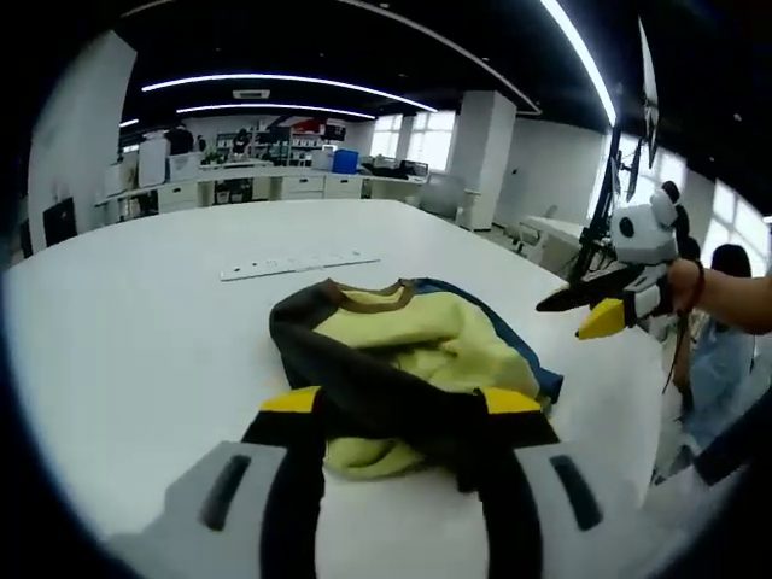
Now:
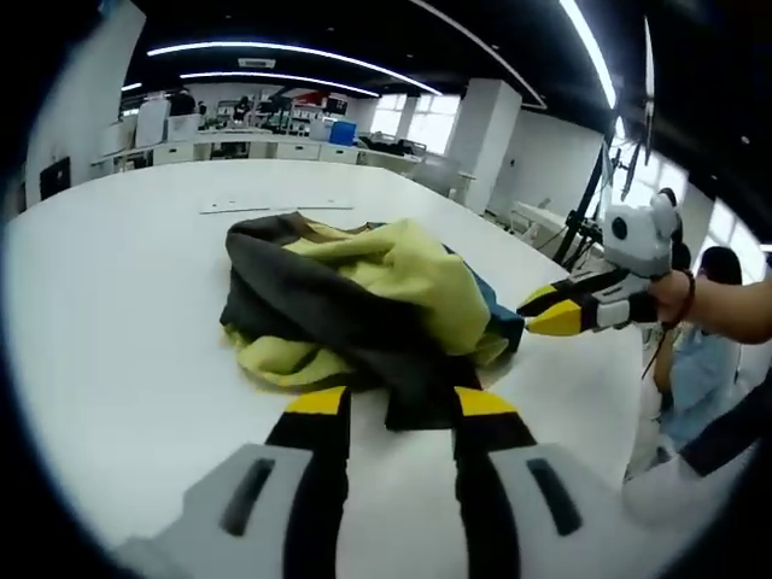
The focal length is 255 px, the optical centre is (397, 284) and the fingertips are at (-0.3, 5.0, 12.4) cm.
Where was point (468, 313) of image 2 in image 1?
[519, 383]
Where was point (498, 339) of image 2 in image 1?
[543, 398]
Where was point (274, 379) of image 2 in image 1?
[357, 472]
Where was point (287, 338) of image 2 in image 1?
[365, 437]
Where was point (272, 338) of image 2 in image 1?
[353, 439]
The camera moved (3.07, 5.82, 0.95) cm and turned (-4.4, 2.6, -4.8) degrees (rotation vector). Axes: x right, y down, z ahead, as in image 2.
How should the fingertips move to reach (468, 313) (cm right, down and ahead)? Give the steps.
Match in image 1: (519, 383)
Lens distortion: too large to triangulate
Estimated depth: about 14.9 cm
Right of the camera: about 4.3 cm
Down from the camera: about 1.7 cm
Offset = (right, down, depth) - fingertips = (4.3, 1.7, 14.9) - (-0.3, 5.0, 12.4) = (4.6, -3.3, 2.5) cm
Between the fingers? no
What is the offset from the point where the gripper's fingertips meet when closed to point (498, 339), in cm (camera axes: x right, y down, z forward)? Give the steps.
Match in image 1: (543, 398)
Lens distortion: too large to triangulate
Estimated depth: about 18.5 cm
Right of the camera: about 8.0 cm
Down from the camera: about 4.3 cm
Offset = (right, down, depth) - fingertips = (8.0, 4.3, 18.5) - (-0.3, 5.0, 12.4) = (8.3, -0.7, 6.1) cm
Between the fingers? no
